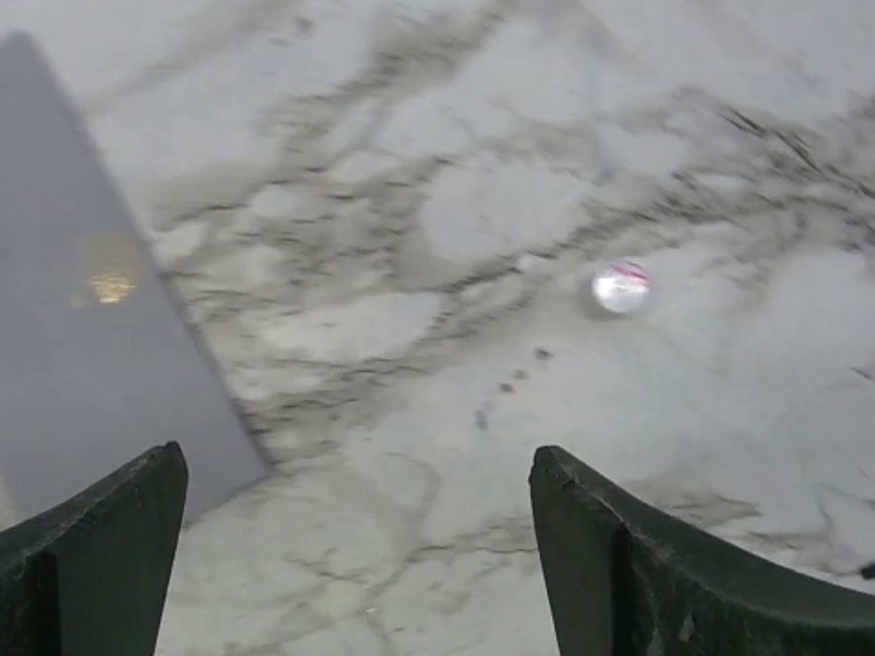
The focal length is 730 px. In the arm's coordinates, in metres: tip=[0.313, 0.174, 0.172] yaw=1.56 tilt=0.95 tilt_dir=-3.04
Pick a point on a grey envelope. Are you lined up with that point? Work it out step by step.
Grey envelope: pixel (65, 347)
Going straight down, the gripper lands at: (431, 445)
Error right in the picture ≈ -0.155 m
Error up in the picture ≈ 0.044 m
Picture right, in the arm's axes = (cos(yaw), sin(yaw)) = (cos(1.56), sin(1.56)) = (0.011, 1.000)
Picture up, in the arm's axes = (-sin(yaw), cos(yaw)) = (-1.000, 0.011)
Move = error right × picture right + error up × picture up = -0.155 × (0.011, 1.000) + 0.044 × (-1.000, 0.011) = (-0.046, -0.155) m
Target = tip + move = (0.313, 0.174) + (-0.046, -0.155) = (0.267, 0.019) m
Length of the move = √((-0.046)² + (-0.155)²) = 0.162 m
Lined up (within 0.02 m)? 0.162 ≥ 0.02, so no
